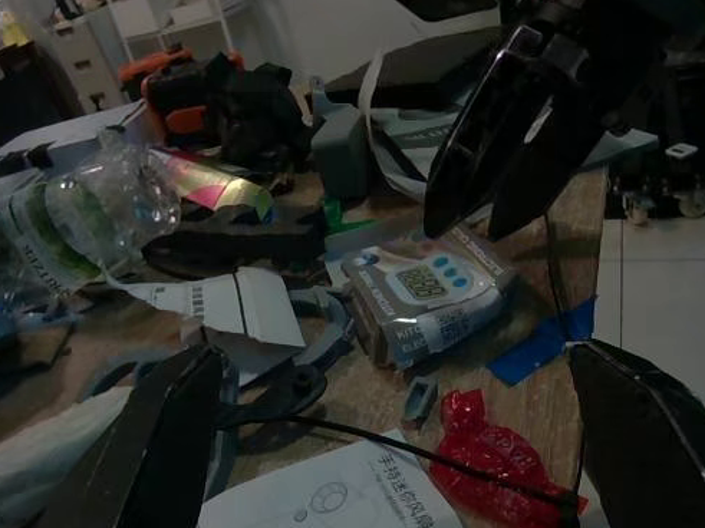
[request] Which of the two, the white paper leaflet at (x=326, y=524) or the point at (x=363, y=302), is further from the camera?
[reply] Between the white paper leaflet at (x=326, y=524) and the point at (x=363, y=302), the greater distance from the camera belongs to the point at (x=363, y=302).
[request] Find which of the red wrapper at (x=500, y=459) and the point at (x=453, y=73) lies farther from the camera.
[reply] For the red wrapper at (x=500, y=459) versus the point at (x=453, y=73), the deeper object is the point at (x=453, y=73).
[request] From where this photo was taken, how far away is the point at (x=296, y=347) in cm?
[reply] From where the picture was taken, the point at (x=296, y=347) is about 27.5 centimeters away.
